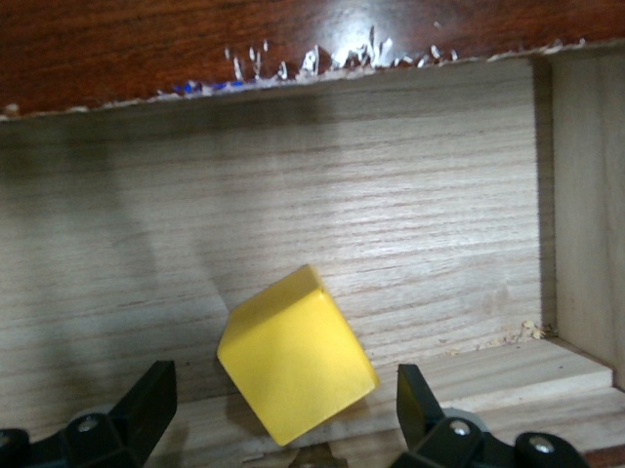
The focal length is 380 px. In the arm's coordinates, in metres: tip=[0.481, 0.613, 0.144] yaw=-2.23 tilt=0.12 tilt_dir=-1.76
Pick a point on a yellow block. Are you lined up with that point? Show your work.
Yellow block: pixel (296, 353)
Spot straight below the gripper: (290, 372)
Offset right in the image ~ 0.002 m
Offset up in the image ~ 0.015 m
Image right, in the arm's axes = (cos(yaw), sin(yaw)) = (cos(-2.23), sin(-2.23)) = (-0.612, -0.790)
Image up, in the arm's axes = (-sin(yaw), cos(yaw)) = (0.790, -0.612)
Move = offset right * image right + offset up * image up = 0.002 * (-0.612, -0.790) + 0.015 * (0.790, -0.612) = (0.011, -0.011) m
Target = tip + move = (0.481, 0.613) + (0.011, -0.011) = (0.492, 0.602) m
Distance to move = sqrt(0.011**2 + (-0.011)**2) = 0.016 m
Lined up (within 0.02 m)? 0.016 < 0.02, so yes
